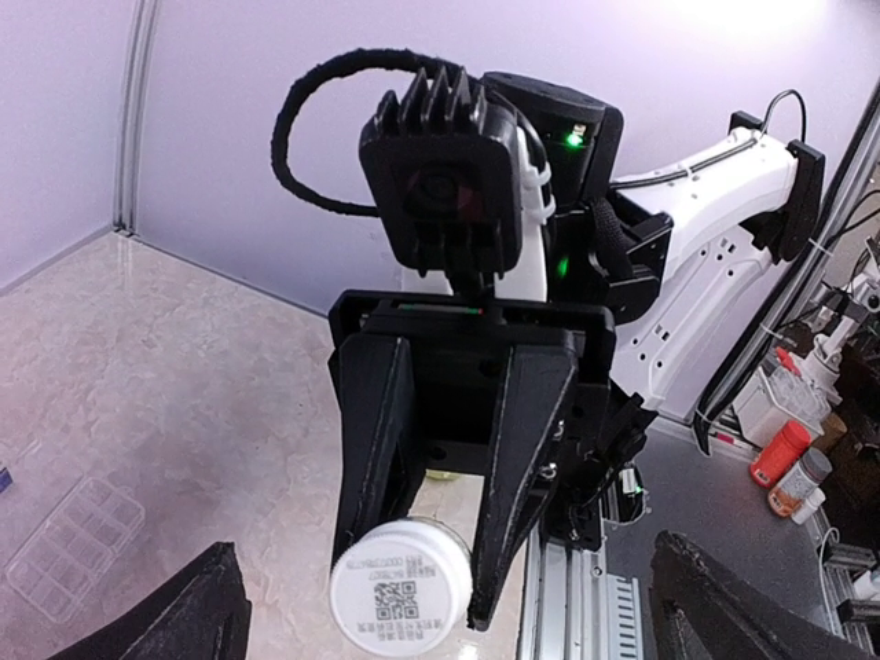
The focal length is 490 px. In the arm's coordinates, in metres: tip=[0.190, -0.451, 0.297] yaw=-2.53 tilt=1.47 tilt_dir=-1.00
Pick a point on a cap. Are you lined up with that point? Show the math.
Cap: pixel (402, 585)
Going straight down, the gripper lands at: (447, 570)
Gap right in the picture ≈ -0.011 m
Gap up in the picture ≈ -0.008 m
Picture right, in the arm's axes = (cos(yaw), sin(yaw)) = (cos(-2.53), sin(-2.53)) = (-0.819, -0.574)
Picture up, in the arm's axes = (-sin(yaw), cos(yaw)) = (0.574, -0.819)
Move = gap right × picture right + gap up × picture up = -0.011 × (-0.819, -0.574) + (-0.008) × (0.574, -0.819) = (0.004, 0.013) m
New position = tip + move = (0.190, -0.451) + (0.004, 0.013) = (0.194, -0.438) m
Length of the move = √(0.004² + 0.013²) = 0.014 m
Lined up (within 0.02 m)? 0.014 < 0.02, so yes
